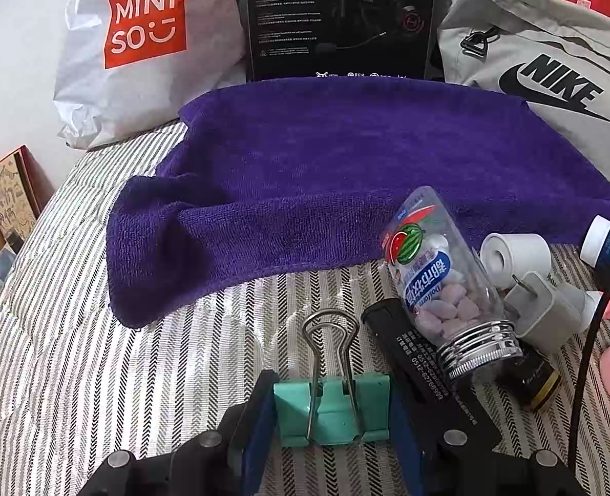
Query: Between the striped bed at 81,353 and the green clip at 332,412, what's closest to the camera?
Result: the green clip
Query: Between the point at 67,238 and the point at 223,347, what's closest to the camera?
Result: the point at 223,347
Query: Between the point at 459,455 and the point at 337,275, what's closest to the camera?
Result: the point at 459,455
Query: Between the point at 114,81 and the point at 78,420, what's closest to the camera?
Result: the point at 78,420
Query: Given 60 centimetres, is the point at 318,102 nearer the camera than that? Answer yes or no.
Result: yes
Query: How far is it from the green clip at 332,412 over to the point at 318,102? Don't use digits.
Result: twenty-eight centimetres
